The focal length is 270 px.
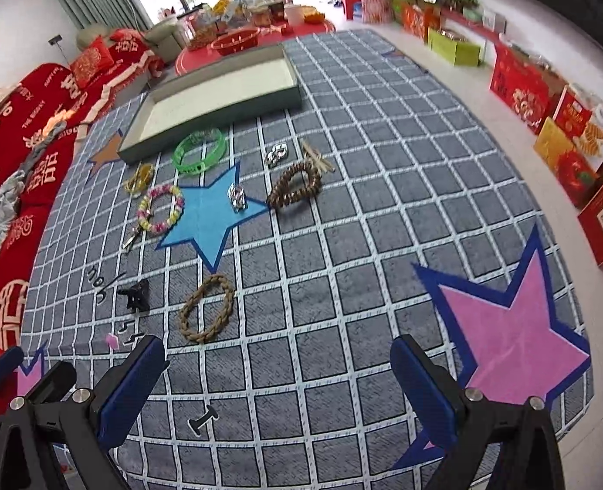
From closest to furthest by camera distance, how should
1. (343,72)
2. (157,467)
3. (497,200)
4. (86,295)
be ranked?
(157,467) → (497,200) → (86,295) → (343,72)

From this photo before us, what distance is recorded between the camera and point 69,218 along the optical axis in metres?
0.337

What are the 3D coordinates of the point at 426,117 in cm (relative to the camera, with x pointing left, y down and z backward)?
(-16.0, -16.2, -28.5)

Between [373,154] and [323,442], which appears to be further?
[373,154]

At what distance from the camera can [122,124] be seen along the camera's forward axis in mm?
446

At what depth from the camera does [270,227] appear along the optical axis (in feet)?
0.804

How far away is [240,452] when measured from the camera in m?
0.156

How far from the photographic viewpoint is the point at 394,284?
0.201 metres

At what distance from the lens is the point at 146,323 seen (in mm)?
220

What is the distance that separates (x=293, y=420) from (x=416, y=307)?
12.6cm

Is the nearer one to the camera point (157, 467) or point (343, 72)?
point (157, 467)

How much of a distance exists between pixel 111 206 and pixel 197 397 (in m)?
0.298

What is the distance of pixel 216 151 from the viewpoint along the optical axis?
0.298 metres

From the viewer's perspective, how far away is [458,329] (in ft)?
0.575

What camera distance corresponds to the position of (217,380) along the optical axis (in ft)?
0.610

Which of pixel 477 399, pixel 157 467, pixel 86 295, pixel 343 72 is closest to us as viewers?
pixel 477 399

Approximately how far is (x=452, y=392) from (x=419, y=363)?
0.71 inches

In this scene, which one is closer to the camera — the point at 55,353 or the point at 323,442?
the point at 323,442

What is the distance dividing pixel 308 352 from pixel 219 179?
20.9 cm

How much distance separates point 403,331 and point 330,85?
0.342 metres

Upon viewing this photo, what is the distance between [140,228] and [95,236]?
0.099m

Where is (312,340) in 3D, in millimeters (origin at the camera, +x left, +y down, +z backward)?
(-9, 71, -191)

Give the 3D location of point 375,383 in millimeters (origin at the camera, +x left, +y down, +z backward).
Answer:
(-55, 98, -169)
